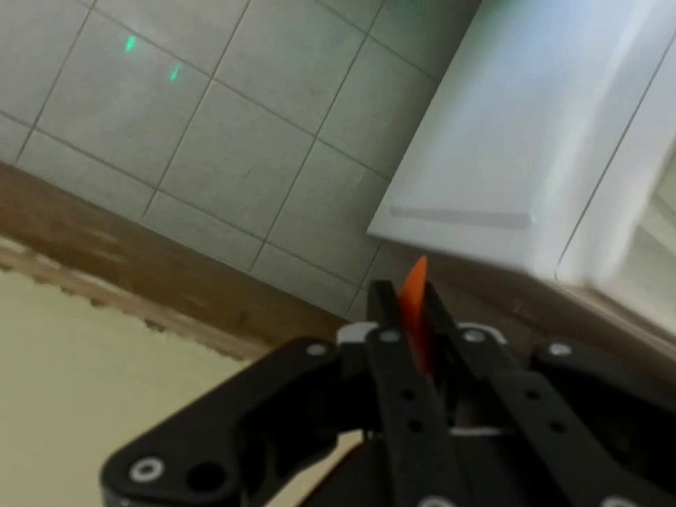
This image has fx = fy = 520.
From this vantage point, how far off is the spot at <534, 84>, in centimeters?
32.3 cm
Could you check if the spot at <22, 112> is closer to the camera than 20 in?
Yep
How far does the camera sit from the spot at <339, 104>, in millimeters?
493 mm
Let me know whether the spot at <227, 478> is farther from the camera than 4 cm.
Yep
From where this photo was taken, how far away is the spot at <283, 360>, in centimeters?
11.5 cm
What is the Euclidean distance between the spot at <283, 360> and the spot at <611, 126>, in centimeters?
20.4 cm
